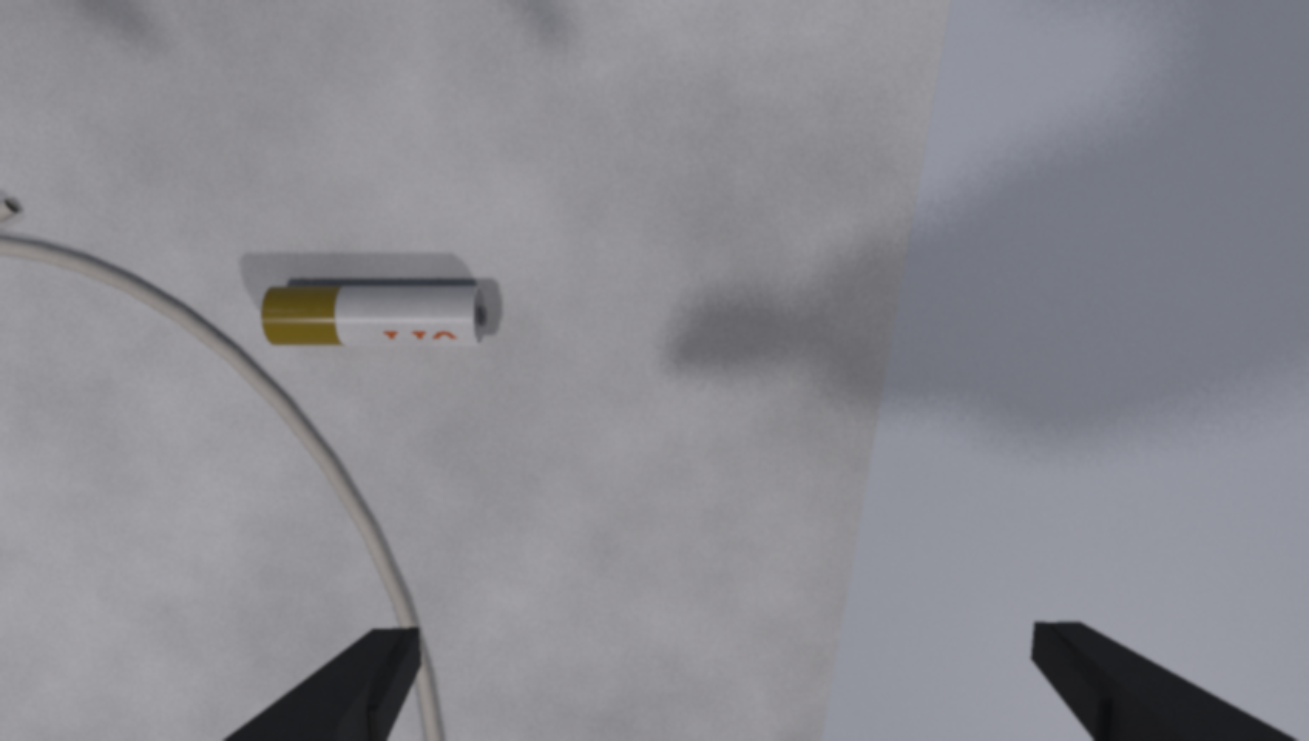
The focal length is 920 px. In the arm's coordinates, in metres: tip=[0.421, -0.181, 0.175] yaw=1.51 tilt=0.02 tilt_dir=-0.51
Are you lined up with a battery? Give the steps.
Battery: pixel (374, 315)
Going straight down, the gripper lands at: (693, 409)
Error right in the picture ≈ -0.075 m
Error up in the picture ≈ 0.028 m
Picture right, in the arm's axes = (cos(yaw), sin(yaw)) = (cos(1.51), sin(1.51)) = (0.061, 0.998)
Picture up, in the arm's axes = (-sin(yaw), cos(yaw)) = (-0.998, 0.061)
Move = error right × picture right + error up × picture up = -0.075 × (0.061, 0.998) + 0.028 × (-0.998, 0.061) = (-0.033, -0.073) m
Goal = tip + move = (0.421, -0.181) + (-0.033, -0.073) = (0.388, -0.254) m
Length of the move = √((-0.033)² + (-0.073)²) = 0.080 m
Lined up (within 0.02 m)? 0.080 ≥ 0.02, so no
